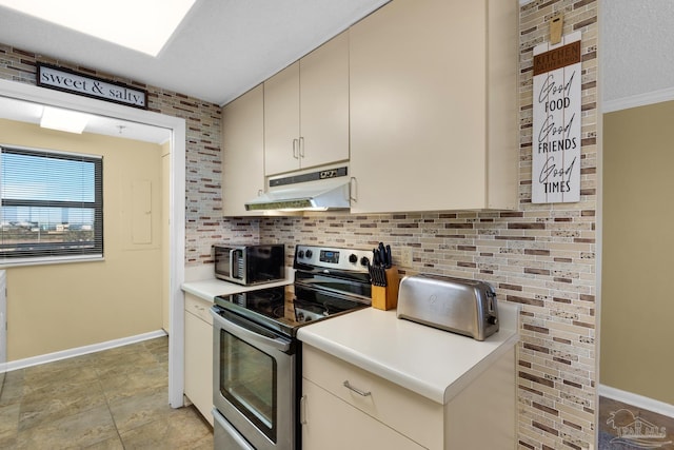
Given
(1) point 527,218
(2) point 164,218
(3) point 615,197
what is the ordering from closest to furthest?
(1) point 527,218, (3) point 615,197, (2) point 164,218

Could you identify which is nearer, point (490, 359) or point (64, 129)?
point (490, 359)

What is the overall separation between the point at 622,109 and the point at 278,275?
2.97 meters

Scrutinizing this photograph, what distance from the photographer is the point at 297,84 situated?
181cm

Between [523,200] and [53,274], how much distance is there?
4003 mm

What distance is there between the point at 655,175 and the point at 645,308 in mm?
994

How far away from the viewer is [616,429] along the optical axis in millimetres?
2174

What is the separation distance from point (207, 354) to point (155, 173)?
255cm

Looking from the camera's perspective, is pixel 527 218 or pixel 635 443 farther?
pixel 635 443

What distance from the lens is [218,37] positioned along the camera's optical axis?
1.61 meters

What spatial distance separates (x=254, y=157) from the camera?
217cm

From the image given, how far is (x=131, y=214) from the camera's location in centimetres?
355

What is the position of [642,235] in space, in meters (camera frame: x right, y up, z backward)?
(2.31, -0.08, -2.40)

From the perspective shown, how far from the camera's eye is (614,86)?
2301 mm

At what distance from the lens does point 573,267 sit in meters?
1.16

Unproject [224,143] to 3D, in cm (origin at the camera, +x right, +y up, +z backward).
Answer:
(-89, 65, -254)

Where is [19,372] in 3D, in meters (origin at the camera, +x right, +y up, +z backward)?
(-2.84, -1.32, -2.84)

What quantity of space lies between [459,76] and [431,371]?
981 millimetres

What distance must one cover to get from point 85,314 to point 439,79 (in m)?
3.92

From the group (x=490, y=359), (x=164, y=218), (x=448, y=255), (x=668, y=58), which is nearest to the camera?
(x=490, y=359)

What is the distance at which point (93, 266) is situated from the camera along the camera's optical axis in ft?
10.9

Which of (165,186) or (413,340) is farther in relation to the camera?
(165,186)

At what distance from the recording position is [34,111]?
2.66 metres
